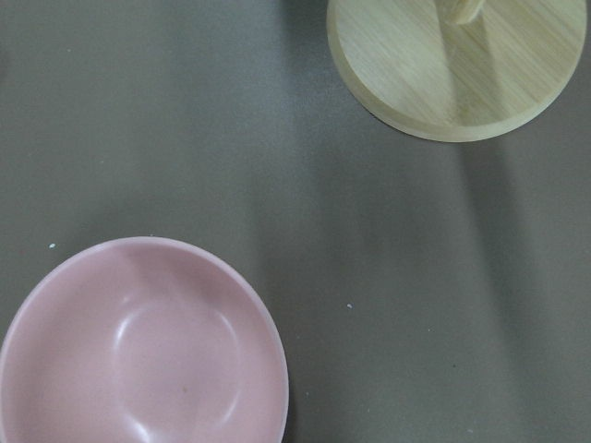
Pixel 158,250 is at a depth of 8 in.
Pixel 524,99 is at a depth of 9 in.
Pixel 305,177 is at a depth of 10 in.
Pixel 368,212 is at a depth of 10 in.
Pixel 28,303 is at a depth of 8 in.
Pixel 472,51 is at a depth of 10 in.
